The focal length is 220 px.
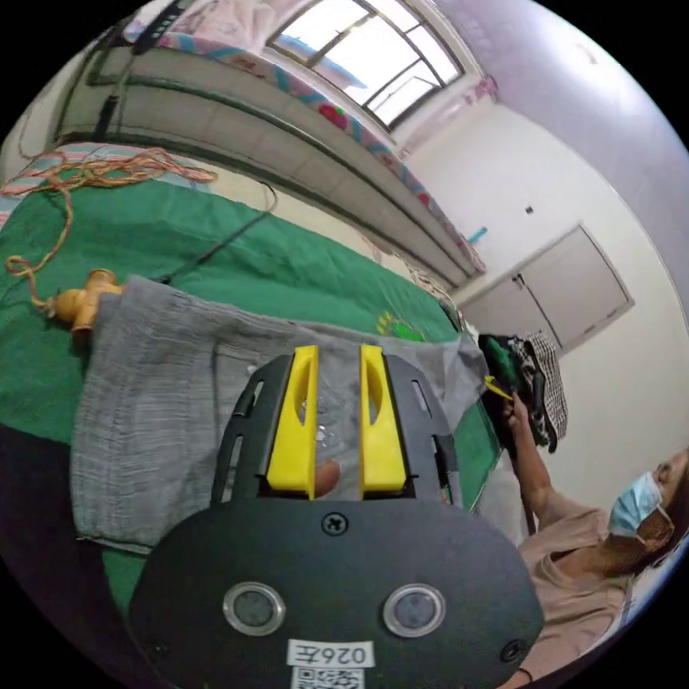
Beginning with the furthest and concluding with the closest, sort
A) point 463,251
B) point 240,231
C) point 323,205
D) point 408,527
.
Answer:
point 463,251
point 323,205
point 240,231
point 408,527

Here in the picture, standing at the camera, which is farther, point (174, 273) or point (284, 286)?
point (284, 286)

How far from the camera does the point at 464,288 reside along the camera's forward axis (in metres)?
3.143

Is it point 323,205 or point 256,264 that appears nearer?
point 256,264

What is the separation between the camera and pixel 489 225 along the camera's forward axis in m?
2.815

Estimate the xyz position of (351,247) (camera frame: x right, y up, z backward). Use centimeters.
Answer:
(2.6, 36.9, -81.3)

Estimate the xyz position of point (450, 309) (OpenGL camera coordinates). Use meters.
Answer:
(0.665, 0.222, -1.319)

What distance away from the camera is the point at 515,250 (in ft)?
8.543

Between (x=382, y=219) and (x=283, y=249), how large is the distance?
1.392 meters

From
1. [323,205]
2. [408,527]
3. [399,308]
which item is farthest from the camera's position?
[323,205]

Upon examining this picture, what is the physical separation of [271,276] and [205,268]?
0.140 m

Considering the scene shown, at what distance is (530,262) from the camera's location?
248.8 cm

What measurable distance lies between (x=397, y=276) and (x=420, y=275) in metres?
0.529

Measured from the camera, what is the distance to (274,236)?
0.488 meters

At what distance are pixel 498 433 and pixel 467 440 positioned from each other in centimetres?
45.6

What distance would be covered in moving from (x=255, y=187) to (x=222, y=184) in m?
0.127

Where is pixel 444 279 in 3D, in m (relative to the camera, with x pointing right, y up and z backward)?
(1.407, 0.920, -2.917)

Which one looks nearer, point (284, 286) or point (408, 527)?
point (408, 527)

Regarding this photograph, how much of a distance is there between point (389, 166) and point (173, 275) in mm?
1444

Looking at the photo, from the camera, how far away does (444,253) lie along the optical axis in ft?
7.532

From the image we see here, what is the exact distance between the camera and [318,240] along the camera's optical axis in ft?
2.030

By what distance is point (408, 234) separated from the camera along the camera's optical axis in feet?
6.007

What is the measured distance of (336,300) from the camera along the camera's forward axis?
1.860ft
